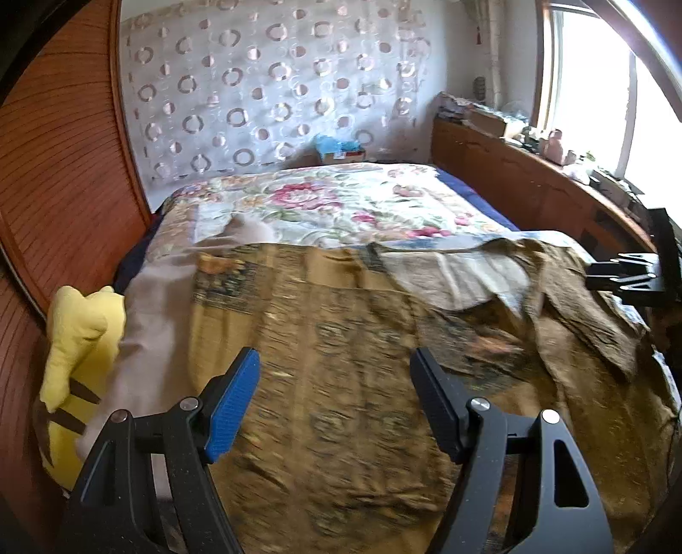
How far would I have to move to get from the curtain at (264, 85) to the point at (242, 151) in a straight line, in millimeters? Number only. 483
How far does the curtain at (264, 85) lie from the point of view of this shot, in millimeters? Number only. 1282
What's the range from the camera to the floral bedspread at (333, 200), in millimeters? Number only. 920
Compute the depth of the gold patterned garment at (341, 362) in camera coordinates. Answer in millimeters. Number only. 171
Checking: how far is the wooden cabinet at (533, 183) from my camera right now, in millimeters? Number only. 1074
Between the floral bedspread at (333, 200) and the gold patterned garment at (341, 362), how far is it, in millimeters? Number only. 833
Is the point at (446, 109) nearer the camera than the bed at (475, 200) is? no
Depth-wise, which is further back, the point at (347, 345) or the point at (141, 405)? point at (347, 345)
